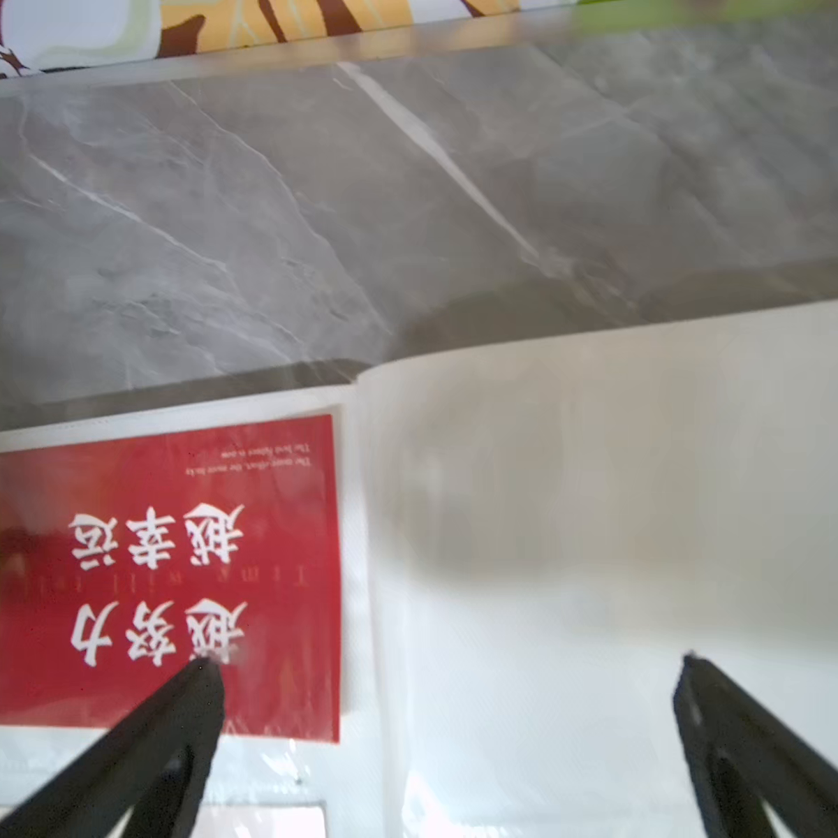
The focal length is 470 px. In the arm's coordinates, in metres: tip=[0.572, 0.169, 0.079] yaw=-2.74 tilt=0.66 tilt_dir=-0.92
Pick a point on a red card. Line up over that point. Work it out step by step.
Red card: pixel (167, 542)
Spot straight below the gripper: (481, 620)
Gap right in the picture ~ -0.112 m
Gap up in the picture ~ 0.020 m
Picture right, in the arm's axes = (cos(yaw), sin(yaw)) = (cos(-2.74), sin(-2.74)) = (-0.920, -0.391)
Picture up, in the arm's axes = (-sin(yaw), cos(yaw)) = (0.391, -0.920)
Move = gap right * picture right + gap up * picture up = -0.112 * (-0.920, -0.391) + 0.020 * (0.391, -0.920) = (0.111, 0.025) m
New position = tip + move = (0.572, 0.169) + (0.111, 0.025) = (0.683, 0.194) m
Length of the move = sqrt(0.111**2 + 0.025**2) = 0.114 m
Lined up before the move (within 0.02 m)? 0.114 >= 0.02, so no
